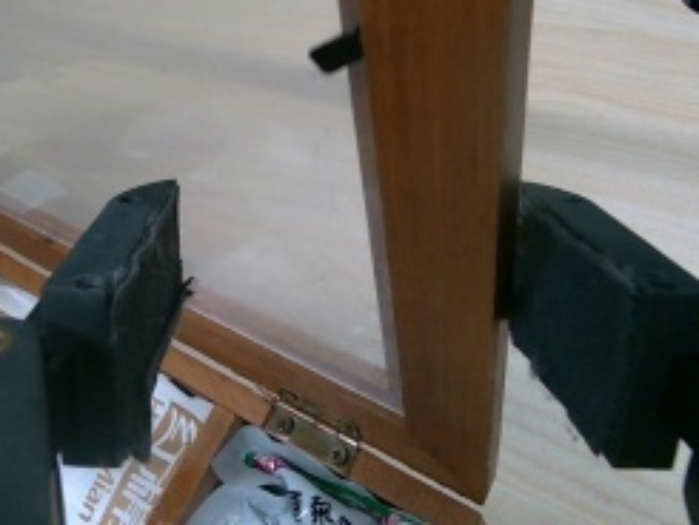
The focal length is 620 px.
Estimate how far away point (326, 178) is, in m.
0.09
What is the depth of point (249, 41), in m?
0.08
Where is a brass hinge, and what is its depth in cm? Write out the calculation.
Position in the image: (320, 432)
Opposite edges: (271, 409), (354, 453)
Span in pixels = √((354 − 271)² + (453 − 409)²) = 94 px
Actual span ≈ 2.4 cm
Distance = focal length × actual span / span in pixels = 620 × 2.4 / 94 = 15.8 cm
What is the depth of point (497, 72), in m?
0.06
